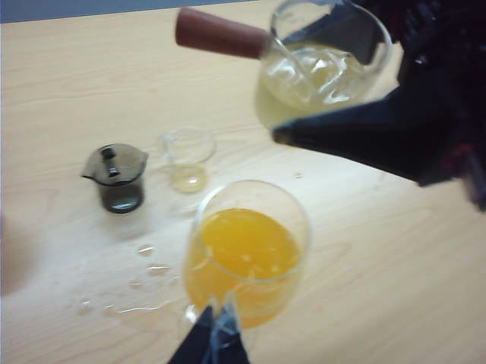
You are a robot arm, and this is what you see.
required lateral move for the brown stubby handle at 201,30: left
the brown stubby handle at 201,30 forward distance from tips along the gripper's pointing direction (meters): 0.121
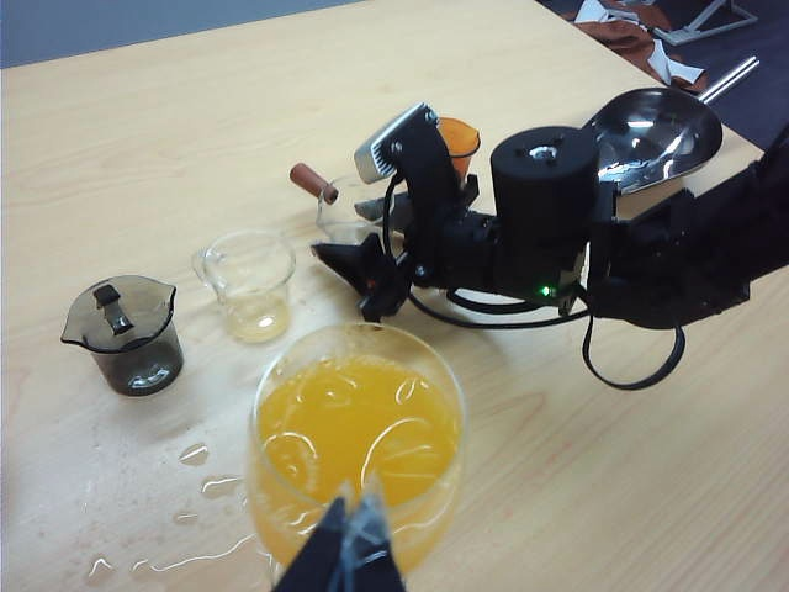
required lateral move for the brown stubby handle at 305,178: left
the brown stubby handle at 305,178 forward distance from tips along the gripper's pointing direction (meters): 0.398
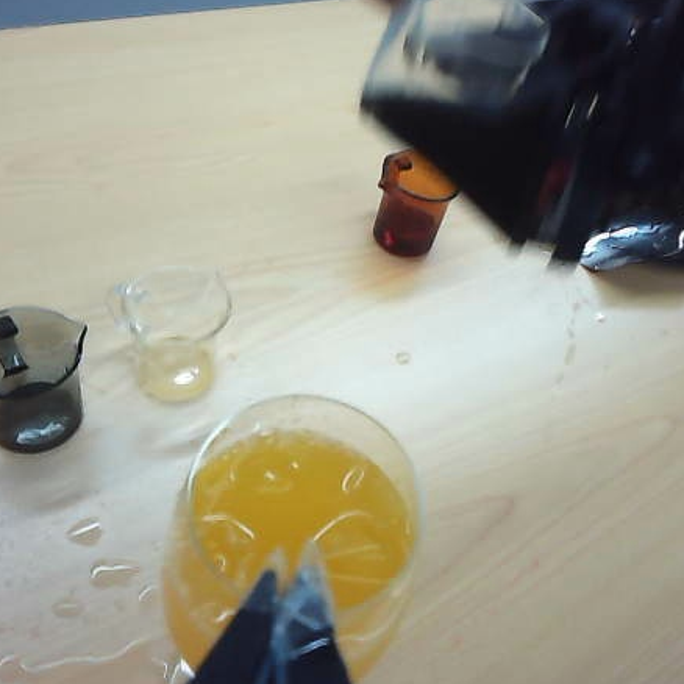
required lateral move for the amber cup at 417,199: right
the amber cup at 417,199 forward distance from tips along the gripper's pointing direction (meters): 0.424
